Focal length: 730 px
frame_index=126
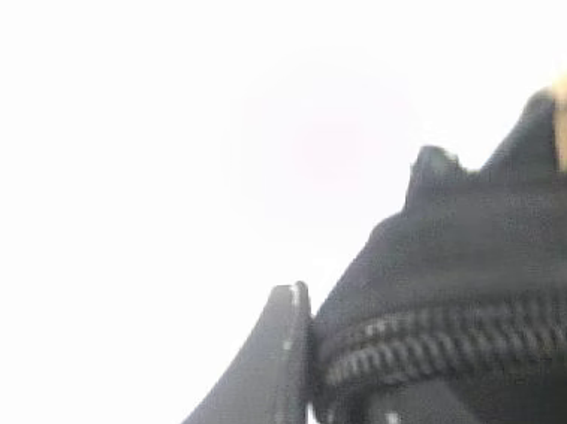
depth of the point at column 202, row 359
12 inches.
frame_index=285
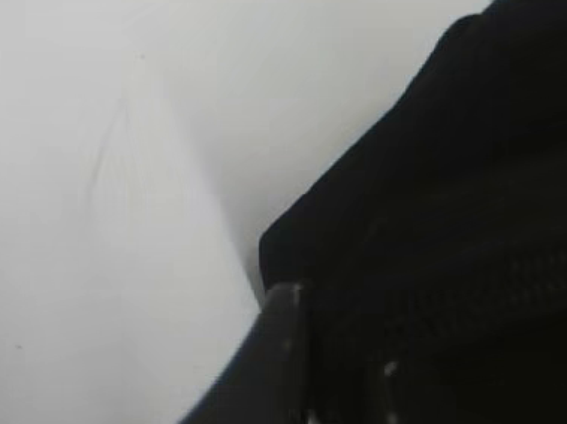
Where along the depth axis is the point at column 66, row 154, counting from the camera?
12 inches.
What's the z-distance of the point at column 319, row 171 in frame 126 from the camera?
14 inches.
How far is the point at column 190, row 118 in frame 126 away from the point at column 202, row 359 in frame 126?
6 inches.
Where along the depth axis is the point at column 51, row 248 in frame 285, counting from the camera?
12 inches.
